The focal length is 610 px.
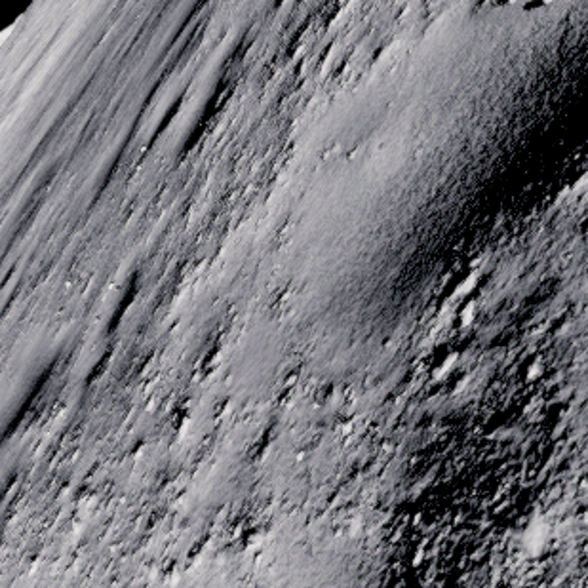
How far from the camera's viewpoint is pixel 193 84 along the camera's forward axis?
502 centimetres

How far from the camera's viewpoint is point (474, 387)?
1272mm

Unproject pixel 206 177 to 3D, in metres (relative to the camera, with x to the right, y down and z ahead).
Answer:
(-0.46, -0.61, 3.61)

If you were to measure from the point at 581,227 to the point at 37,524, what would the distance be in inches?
117

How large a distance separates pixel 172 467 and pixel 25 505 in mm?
1641

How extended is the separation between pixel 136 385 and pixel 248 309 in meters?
0.88

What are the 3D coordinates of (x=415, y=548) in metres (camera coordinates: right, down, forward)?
(0.25, 0.53, 1.18)

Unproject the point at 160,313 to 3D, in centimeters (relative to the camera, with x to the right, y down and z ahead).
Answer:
(-64, 12, 315)

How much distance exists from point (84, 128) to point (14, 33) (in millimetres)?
46463

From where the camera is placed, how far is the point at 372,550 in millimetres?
1271

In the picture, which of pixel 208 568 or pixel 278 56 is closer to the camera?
pixel 208 568

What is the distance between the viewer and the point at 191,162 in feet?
13.2

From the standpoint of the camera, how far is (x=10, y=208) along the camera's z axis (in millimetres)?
11186

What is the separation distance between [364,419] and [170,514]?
94 centimetres

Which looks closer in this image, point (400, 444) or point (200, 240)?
point (400, 444)

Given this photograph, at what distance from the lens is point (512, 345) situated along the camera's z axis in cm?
125

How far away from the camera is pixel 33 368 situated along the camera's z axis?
4856 millimetres

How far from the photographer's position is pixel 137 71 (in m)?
7.70

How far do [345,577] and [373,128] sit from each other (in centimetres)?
157

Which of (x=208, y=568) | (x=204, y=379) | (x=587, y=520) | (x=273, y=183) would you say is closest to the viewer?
(x=587, y=520)

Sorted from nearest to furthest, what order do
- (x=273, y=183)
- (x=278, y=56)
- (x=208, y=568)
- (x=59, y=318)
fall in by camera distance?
1. (x=208, y=568)
2. (x=273, y=183)
3. (x=278, y=56)
4. (x=59, y=318)

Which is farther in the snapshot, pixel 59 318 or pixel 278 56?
pixel 59 318

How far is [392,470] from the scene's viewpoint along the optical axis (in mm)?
1342
